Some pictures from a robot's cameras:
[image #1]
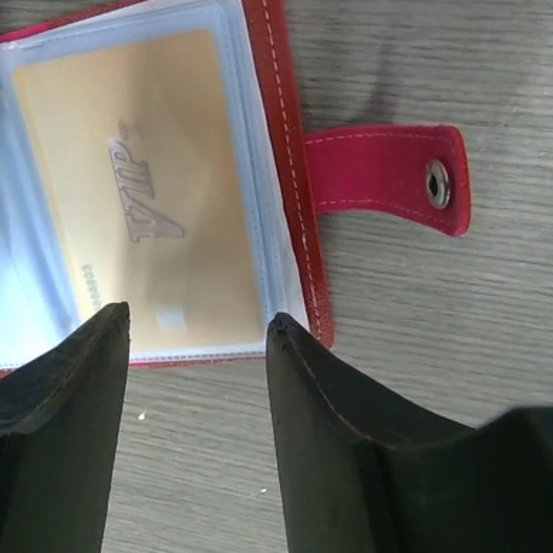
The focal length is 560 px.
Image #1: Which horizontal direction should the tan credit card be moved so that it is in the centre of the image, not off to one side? right
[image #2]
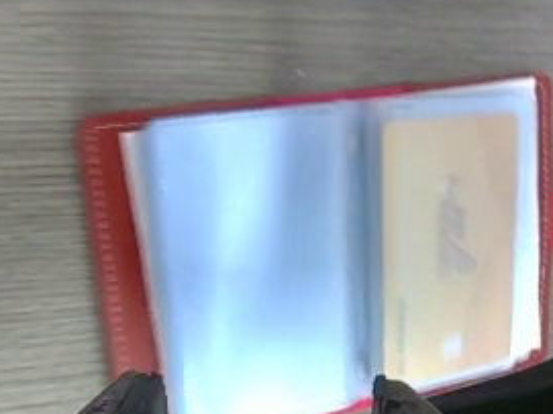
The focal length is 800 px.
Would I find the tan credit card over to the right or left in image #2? right
